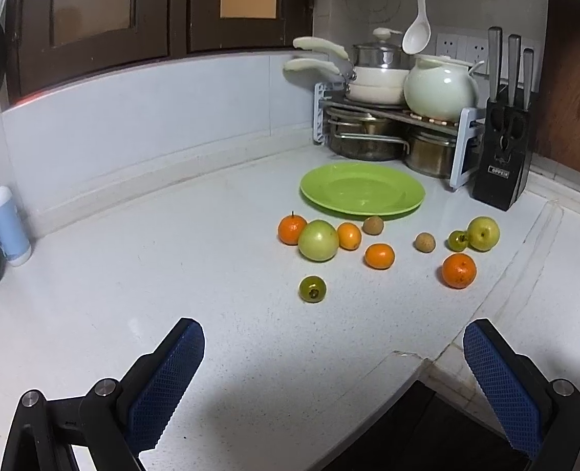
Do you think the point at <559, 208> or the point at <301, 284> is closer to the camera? It looks like the point at <301, 284> is nearer.
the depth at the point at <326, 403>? Estimated at 23.2 cm.
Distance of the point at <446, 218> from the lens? Estimated at 47.7 cm.
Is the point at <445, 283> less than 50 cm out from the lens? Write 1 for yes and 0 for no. 1
